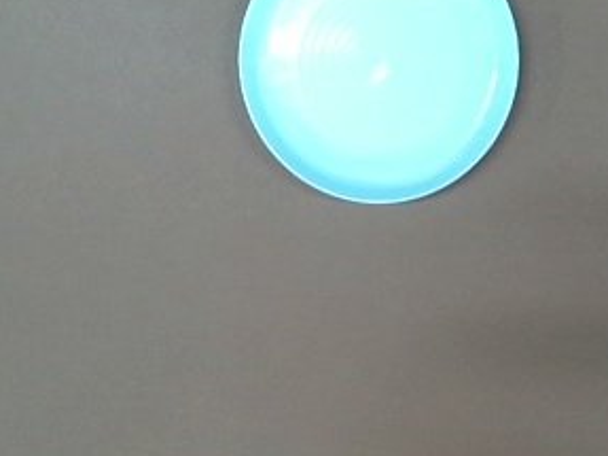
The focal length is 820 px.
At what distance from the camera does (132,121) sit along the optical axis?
600mm

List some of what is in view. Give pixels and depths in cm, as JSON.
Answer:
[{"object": "blue plate", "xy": [378, 60], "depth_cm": 56.0}]

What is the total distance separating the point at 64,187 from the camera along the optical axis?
61.5 cm

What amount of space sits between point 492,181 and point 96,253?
29.0 centimetres

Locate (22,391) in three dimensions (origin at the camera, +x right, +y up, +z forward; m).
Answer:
(-0.210, -0.124, 0.645)

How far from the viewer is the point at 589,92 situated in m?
0.546

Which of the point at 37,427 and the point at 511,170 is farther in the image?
the point at 37,427

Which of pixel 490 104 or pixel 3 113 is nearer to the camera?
pixel 490 104

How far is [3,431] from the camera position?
25.68 inches

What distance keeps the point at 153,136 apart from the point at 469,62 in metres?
0.226

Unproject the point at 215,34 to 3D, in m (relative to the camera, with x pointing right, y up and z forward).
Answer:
(-0.059, 0.132, 0.582)

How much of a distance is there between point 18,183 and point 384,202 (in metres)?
0.265

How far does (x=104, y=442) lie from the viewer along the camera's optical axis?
2.102ft

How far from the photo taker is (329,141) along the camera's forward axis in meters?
0.574

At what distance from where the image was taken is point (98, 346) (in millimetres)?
629

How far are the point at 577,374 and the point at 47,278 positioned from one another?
0.394 meters

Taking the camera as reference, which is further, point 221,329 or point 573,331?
point 221,329

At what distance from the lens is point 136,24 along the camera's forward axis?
0.589 metres
